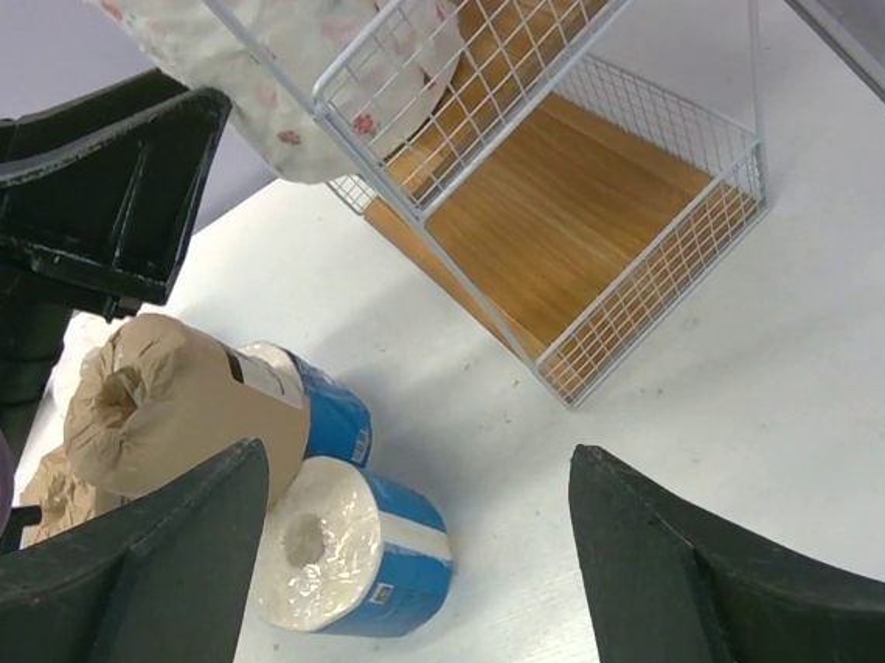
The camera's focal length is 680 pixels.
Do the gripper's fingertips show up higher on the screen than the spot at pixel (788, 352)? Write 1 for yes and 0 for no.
0
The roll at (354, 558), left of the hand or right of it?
left
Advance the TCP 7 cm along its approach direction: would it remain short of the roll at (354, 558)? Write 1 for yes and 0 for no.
1
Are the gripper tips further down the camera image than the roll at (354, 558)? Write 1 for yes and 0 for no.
0
